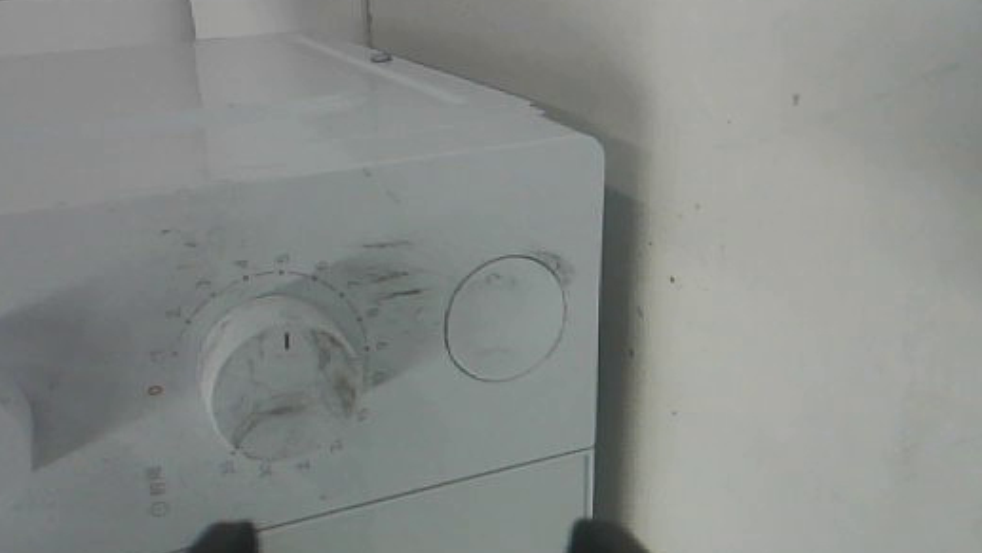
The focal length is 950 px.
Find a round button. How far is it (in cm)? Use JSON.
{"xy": [502, 320], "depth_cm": 25.5}
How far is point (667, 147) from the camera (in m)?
0.253
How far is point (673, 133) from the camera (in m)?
0.249
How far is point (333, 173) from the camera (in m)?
0.224
